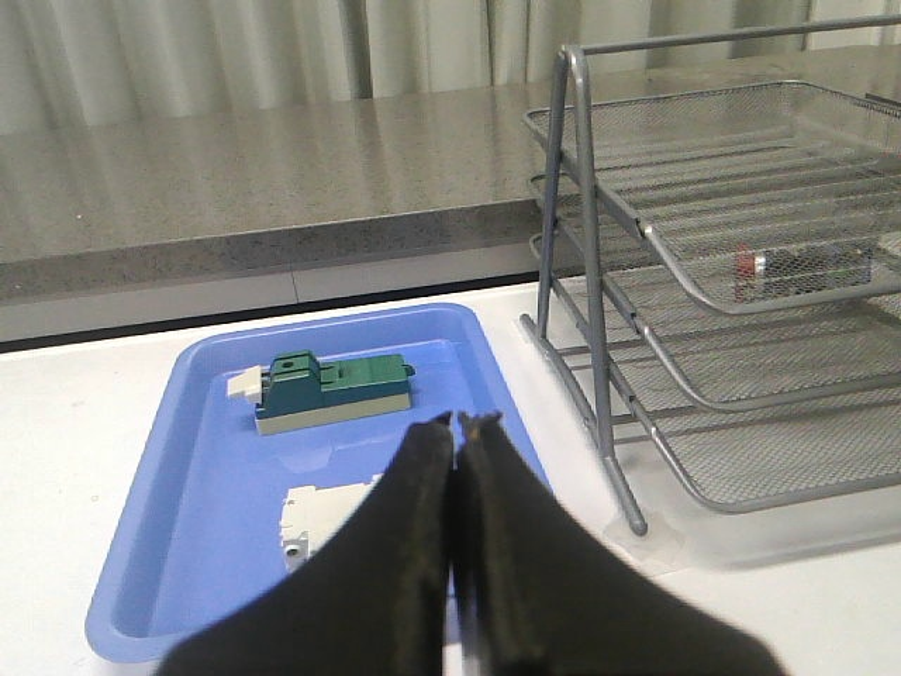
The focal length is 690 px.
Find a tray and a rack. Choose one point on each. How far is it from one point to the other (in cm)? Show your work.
Tray: pixel (194, 549), depth ≈ 43.7 cm
Rack: pixel (727, 218), depth ≈ 45.9 cm
Gap across the image ≈ 40.3 cm
Depth gap = 45.9 - 43.7 = 2.2 cm
Distance = sqrt(gap across the image^2 + depth gap^2) = sqrt(40.3^2 + 2.2^2) = 40.4 cm
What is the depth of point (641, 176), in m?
0.546
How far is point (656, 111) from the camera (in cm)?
65.1
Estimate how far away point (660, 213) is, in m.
0.481
